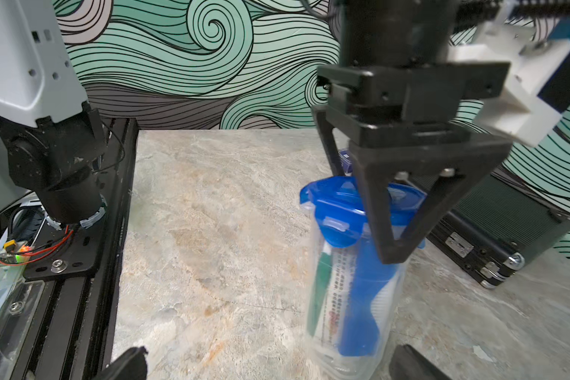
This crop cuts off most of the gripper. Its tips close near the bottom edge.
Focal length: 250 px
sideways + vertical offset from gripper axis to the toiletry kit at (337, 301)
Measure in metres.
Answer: Right 0.051 meters, down 0.043 meters
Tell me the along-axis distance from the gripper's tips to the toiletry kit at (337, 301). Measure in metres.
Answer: Around 0.074 meters
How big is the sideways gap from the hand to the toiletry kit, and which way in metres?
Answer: Right 0.051 meters
